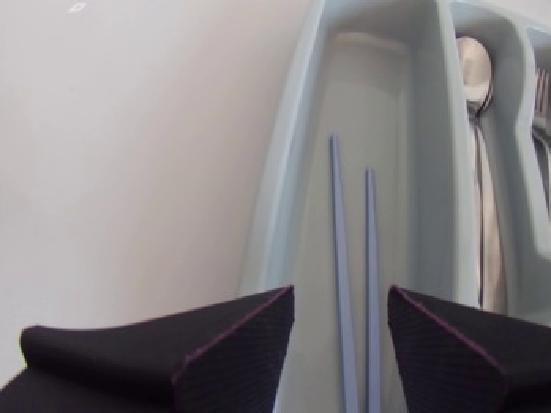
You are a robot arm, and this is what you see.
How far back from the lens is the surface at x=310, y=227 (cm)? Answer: Approximately 18.8 centimetres.
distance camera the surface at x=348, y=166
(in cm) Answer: Around 20.5 centimetres.
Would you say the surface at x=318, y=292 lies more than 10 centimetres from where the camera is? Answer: yes
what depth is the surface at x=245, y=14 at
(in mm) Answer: Approximately 277 millimetres.
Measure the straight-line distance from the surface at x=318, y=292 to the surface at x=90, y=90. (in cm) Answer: approx 22.1 centimetres
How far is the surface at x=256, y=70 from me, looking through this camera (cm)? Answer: 24.4 centimetres from the camera.
